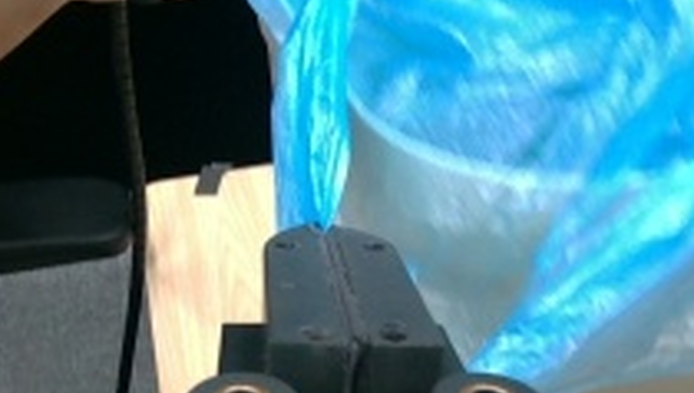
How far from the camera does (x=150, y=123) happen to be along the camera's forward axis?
1359 mm

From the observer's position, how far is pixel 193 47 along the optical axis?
129.6cm

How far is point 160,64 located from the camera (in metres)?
1.300

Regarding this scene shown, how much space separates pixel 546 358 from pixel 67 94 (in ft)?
4.325

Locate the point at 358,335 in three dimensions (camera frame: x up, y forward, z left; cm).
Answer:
(-1.6, 8.5, -0.1)

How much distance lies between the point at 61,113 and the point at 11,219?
2.976ft

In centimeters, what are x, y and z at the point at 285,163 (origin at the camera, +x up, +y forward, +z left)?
(0.7, 16.3, 1.4)

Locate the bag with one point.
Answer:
[622,90]

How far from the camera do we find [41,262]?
18.84 inches

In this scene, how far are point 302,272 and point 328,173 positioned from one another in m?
0.051

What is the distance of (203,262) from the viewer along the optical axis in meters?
0.554

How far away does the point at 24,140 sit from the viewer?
1342mm

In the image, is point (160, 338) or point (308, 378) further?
point (160, 338)

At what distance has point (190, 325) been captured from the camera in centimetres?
49.7

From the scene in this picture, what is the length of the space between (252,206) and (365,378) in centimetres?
54.4

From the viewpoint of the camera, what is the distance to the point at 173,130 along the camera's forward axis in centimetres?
137.9
